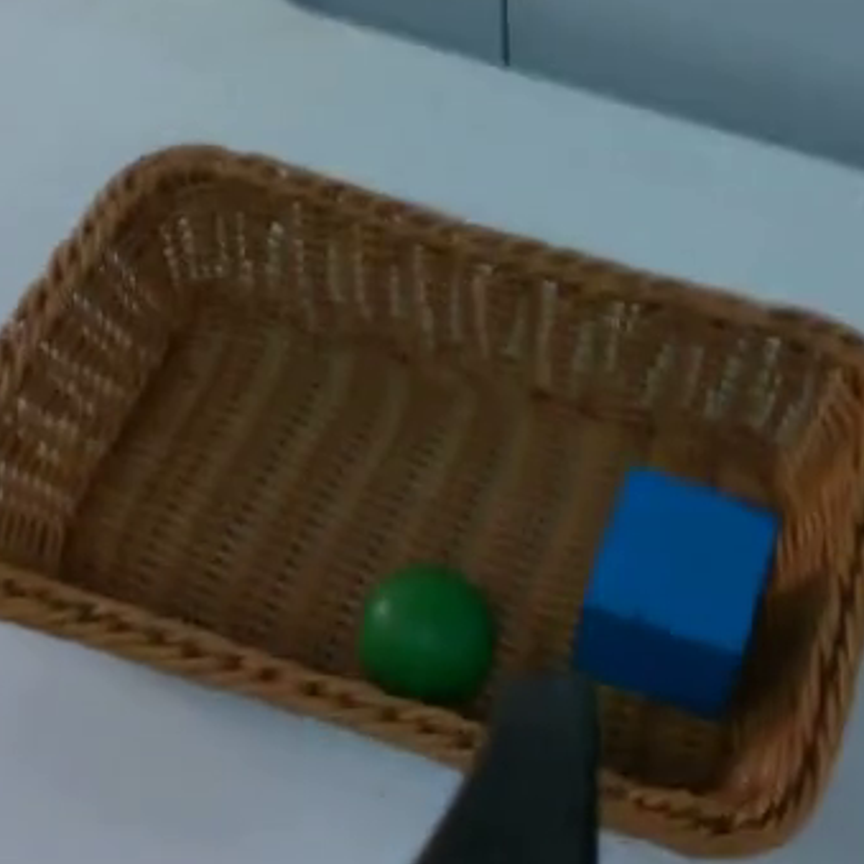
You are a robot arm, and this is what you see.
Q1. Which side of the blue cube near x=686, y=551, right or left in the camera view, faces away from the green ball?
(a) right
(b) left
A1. a

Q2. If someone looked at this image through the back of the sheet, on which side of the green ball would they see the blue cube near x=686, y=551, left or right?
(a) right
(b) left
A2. b

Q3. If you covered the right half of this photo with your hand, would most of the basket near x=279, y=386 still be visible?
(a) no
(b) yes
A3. b

